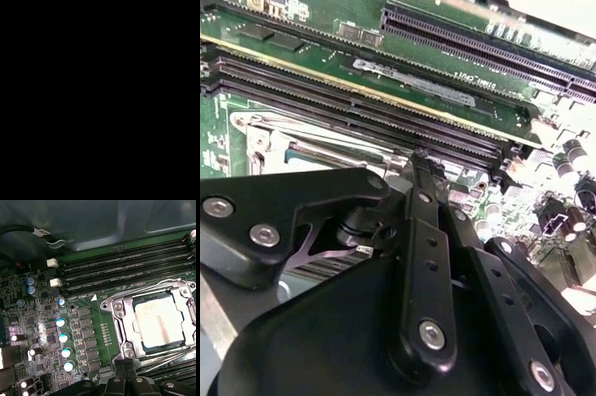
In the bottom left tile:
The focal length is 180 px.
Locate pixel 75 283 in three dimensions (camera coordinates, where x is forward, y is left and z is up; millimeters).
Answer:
(184, 23, 15)

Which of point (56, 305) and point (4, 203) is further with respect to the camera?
point (56, 305)

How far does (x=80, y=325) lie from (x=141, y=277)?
0.079 metres

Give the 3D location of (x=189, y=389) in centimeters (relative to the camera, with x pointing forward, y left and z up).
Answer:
(9.6, -5.1, -5.2)

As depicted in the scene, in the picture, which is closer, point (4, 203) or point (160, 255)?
point (4, 203)

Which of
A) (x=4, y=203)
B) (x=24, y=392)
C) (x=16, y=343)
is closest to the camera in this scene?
(x=4, y=203)

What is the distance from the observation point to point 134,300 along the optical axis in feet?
0.586

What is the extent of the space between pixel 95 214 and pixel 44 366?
0.474 ft

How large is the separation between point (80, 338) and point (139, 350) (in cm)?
5.8

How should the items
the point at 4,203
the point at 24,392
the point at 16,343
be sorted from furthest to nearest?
the point at 16,343
the point at 24,392
the point at 4,203

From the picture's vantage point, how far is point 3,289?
19.0cm

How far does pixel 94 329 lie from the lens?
0.582 ft

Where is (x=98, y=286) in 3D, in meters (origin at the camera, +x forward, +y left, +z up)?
(0.183, -0.001, 0.012)

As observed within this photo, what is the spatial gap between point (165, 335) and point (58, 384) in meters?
0.112

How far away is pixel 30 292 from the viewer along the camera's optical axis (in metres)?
0.180

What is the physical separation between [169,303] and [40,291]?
0.130m

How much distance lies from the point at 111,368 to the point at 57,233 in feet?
0.438

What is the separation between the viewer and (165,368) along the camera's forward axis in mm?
165

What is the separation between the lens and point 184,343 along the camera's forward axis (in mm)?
164

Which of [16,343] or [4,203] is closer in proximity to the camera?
[4,203]

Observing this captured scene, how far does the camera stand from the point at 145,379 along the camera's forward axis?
11.3 centimetres

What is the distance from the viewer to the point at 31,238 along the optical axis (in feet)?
0.513

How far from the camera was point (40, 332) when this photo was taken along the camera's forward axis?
0.590 ft
